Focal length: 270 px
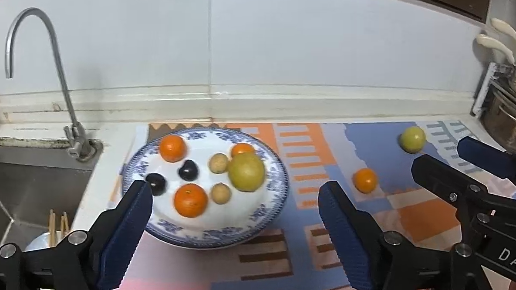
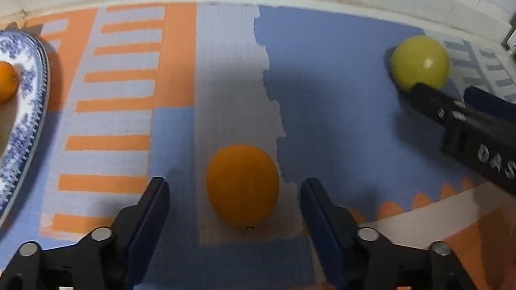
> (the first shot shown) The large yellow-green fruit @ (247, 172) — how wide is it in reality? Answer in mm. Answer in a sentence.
The estimated width of the large yellow-green fruit @ (247, 172) is 46 mm.
